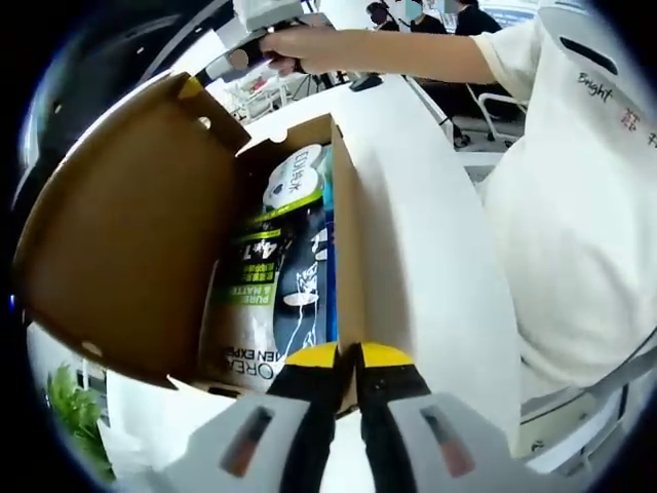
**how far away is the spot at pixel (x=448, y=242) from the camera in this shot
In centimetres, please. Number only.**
19.6

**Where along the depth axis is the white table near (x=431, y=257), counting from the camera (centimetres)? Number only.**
19.4

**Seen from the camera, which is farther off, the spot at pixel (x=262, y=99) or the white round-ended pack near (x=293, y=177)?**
spot at pixel (x=262, y=99)

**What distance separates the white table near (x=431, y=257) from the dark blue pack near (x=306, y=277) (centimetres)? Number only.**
11.9

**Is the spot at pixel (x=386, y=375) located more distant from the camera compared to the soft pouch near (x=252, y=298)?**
No.

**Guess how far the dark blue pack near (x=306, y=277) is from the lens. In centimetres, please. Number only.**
15.2

